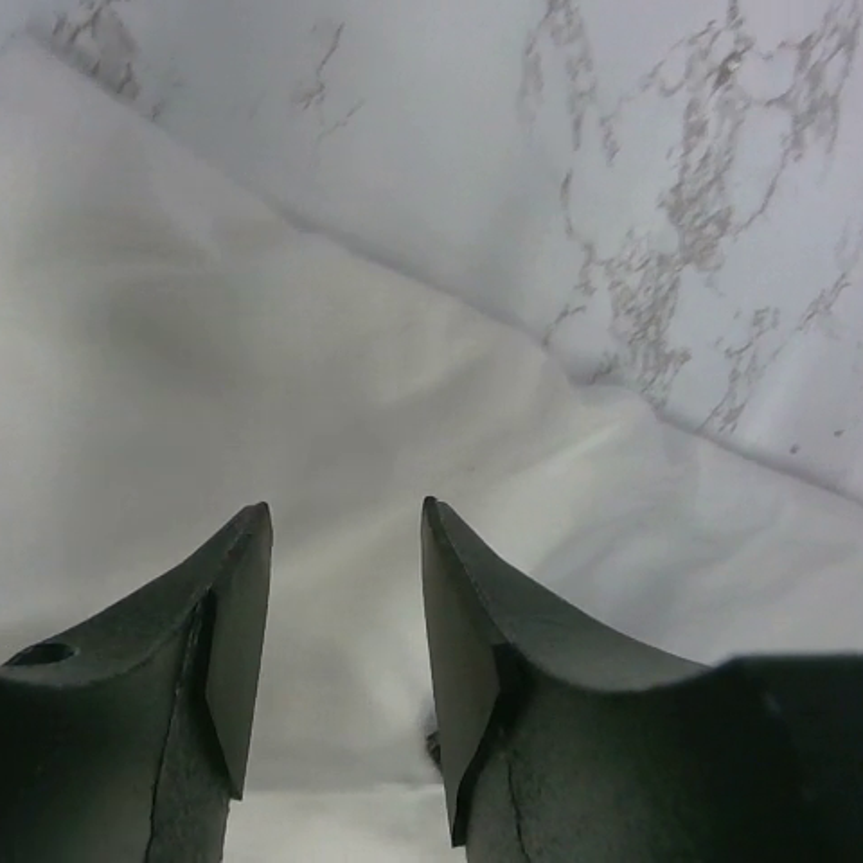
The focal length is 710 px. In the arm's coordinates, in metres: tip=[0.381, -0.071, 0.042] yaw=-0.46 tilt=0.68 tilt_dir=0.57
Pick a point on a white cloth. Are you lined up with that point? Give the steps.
White cloth: at (97, 355)
Where the gripper would land if lowered vertically: (294, 472)
Offset right in the image ≈ -0.044 m
Offset up in the image ≈ 0.034 m
Image right, in the arm's axes = (cos(yaw), sin(yaw)) = (cos(-0.46), sin(-0.46)) = (0.896, -0.444)
Image up, in the arm's axes = (-sin(yaw), cos(yaw)) = (0.444, 0.896)
Move = offset right × image right + offset up × image up = -0.044 × (0.896, -0.444) + 0.034 × (0.444, 0.896) = (-0.024, 0.050) m
New position = tip + move = (0.381, -0.071) + (-0.024, 0.050) = (0.357, -0.021) m
Length of the move = √((-0.024)² + 0.050²) = 0.055 m
Lined up (within 0.02 m)? 0.055 ≥ 0.02, so no
